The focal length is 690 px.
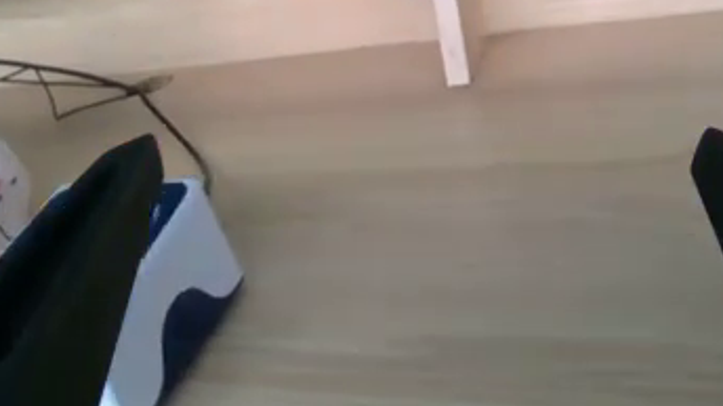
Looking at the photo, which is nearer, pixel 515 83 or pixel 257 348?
pixel 257 348

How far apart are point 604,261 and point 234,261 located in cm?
18.6

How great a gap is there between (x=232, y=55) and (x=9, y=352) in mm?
633

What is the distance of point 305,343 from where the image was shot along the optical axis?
1.072 feet

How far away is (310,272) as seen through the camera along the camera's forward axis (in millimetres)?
372

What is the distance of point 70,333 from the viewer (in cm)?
8.6

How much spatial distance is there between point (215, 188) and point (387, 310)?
0.193 metres

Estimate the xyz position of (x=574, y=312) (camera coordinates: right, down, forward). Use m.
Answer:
(0.095, 0.049, 0.302)

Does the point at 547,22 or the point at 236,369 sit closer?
the point at 236,369

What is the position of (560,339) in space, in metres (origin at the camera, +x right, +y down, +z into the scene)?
(0.085, 0.059, 0.292)

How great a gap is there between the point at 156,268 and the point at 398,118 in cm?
24.2

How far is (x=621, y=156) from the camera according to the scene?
388 mm

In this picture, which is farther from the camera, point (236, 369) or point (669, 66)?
point (669, 66)

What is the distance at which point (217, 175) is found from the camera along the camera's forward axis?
493mm

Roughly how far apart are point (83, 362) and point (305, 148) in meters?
0.408

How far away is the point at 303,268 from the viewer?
37.5cm

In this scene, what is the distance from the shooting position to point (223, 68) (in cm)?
67.8

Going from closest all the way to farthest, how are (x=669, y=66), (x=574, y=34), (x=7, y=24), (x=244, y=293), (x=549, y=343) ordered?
(x=549, y=343) < (x=244, y=293) < (x=669, y=66) < (x=574, y=34) < (x=7, y=24)

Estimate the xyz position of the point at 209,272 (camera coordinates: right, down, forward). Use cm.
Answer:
(-7.5, 3.4, 34.0)

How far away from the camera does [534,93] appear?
0.474 m

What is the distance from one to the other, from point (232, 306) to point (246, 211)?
0.091 meters

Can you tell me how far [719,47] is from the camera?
46.2cm

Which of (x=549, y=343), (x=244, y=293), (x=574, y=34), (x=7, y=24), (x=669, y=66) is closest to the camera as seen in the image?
(x=549, y=343)
